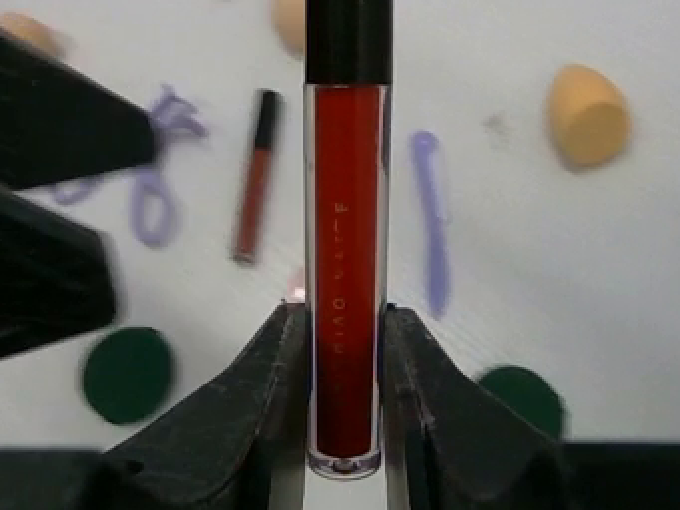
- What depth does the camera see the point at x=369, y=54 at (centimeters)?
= 11.5
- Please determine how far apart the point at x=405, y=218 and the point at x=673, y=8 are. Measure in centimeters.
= 19.8
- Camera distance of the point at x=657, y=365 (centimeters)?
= 38.6
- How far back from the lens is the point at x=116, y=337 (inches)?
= 16.9
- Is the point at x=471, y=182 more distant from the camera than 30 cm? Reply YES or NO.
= YES
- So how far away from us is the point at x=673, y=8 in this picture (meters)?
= 0.442
